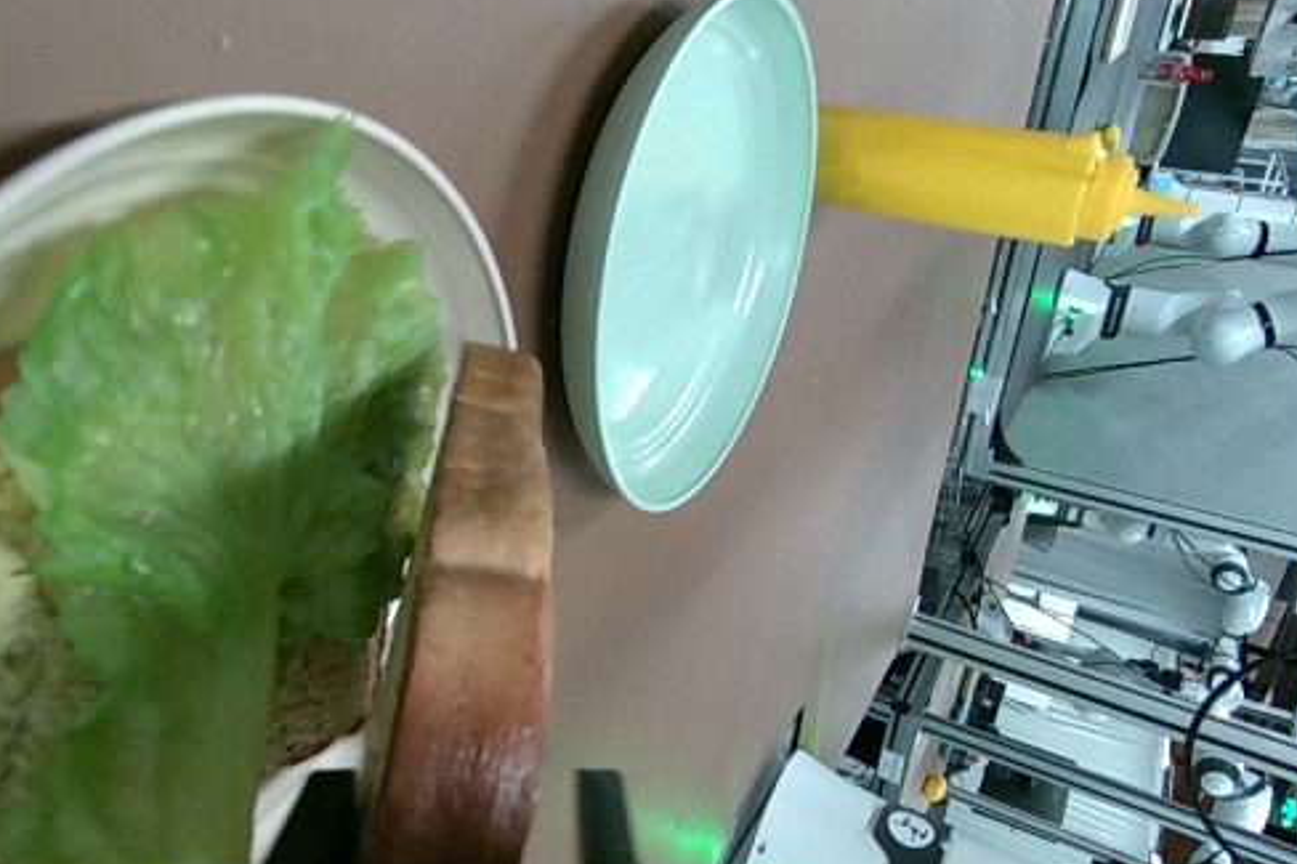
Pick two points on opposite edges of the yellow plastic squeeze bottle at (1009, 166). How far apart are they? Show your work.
Actual span ~ 4.8 cm
Endpoints: (1004, 234), (1012, 128)
Span in pixels = sqrt((1012 - 1004)**2 + (234 - 128)**2) = 106 px
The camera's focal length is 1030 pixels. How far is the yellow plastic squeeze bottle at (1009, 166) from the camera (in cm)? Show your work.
Distance = focal length * actual span / span in pixels = 1030 * 4.8 / 106 = 46.6 cm
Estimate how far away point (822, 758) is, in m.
1.18
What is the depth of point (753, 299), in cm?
49.0
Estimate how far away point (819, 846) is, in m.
0.86
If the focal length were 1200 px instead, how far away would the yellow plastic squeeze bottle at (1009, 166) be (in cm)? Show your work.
Distance = focal length * actual span / span in pixels = 1200 * 4.8 / 106 = 54.3 cm
